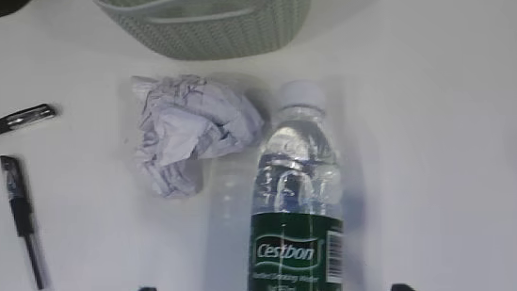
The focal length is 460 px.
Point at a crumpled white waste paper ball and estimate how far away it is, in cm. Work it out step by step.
Pixel: (188, 128)
Edge pixels: (140, 138), (261, 131)
Apparent size = √((261 − 140)² + (138 − 131)²) = 121 px
Actual size ≈ 8.6 cm
Depth = focal length × actual size / apparent size = 460 × 8.6 / 121 = 32.7 cm
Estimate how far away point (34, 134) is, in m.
0.374
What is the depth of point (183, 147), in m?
0.309
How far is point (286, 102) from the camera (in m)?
0.310
